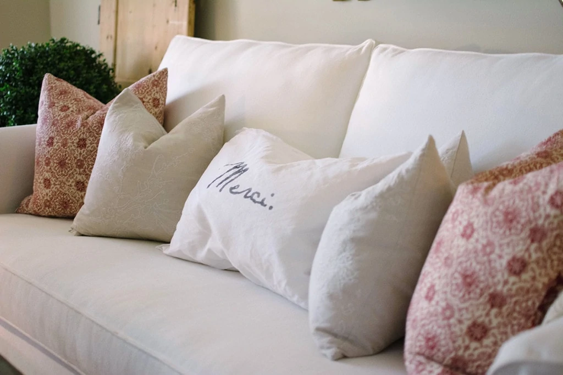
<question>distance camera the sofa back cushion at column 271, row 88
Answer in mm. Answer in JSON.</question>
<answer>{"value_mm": 2764}</answer>
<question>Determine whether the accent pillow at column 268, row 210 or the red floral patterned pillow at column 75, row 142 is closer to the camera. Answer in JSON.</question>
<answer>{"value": "accent pillow"}</answer>
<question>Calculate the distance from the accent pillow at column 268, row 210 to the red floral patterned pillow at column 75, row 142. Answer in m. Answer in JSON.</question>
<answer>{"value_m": 0.876}</answer>
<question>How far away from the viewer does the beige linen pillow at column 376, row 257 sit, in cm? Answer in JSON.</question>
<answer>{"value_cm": 195.0}</answer>
